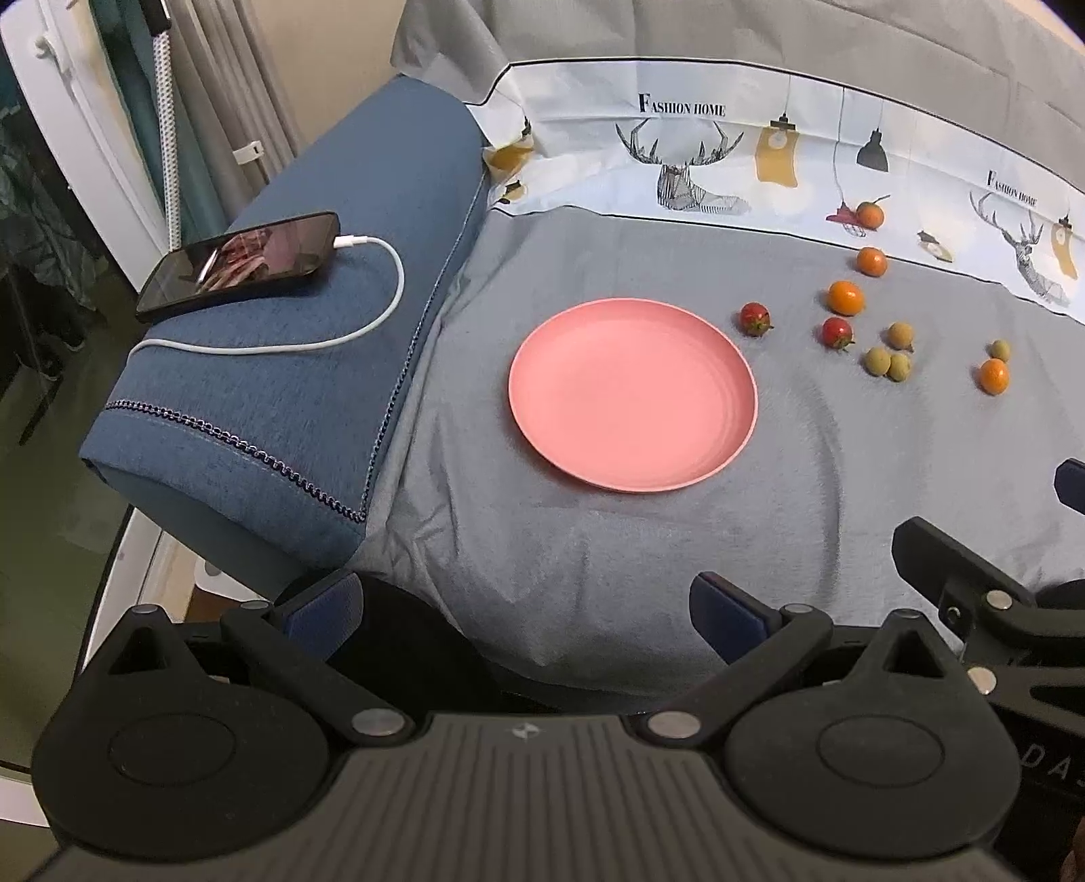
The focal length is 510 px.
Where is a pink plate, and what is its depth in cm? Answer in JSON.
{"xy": [635, 396], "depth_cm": 40.2}
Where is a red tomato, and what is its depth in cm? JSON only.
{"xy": [755, 319], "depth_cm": 42.7}
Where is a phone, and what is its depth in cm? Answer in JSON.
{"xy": [258, 261], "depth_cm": 29.0}
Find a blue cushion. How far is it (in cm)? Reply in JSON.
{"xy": [272, 442], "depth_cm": 25.8}
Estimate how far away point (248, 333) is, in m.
0.274
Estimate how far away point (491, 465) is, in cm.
37.6
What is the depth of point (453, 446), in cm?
38.3
